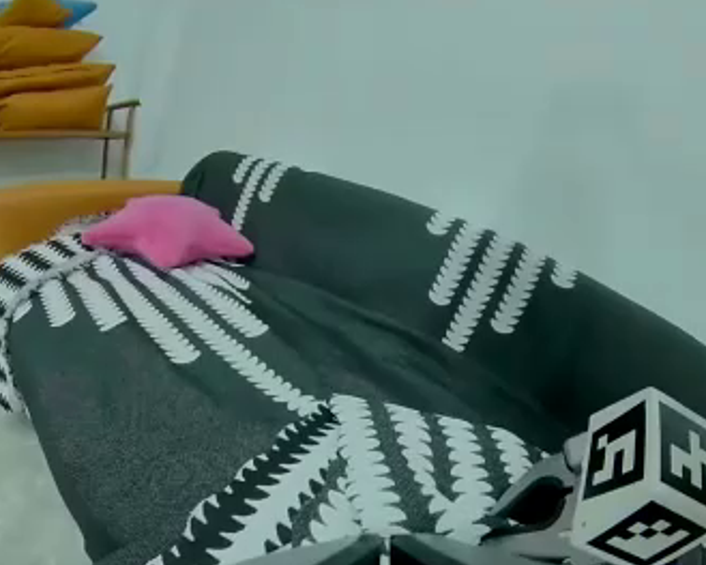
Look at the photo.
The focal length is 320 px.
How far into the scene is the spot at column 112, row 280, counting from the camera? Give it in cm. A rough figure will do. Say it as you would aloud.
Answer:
fifty-five centimetres
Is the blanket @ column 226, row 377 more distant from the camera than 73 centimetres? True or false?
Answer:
false
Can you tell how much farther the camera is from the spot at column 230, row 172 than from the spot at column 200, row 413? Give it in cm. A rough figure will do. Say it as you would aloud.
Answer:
fifty-eight centimetres
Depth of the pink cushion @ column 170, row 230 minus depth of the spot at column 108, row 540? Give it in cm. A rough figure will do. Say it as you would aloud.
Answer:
forty-seven centimetres
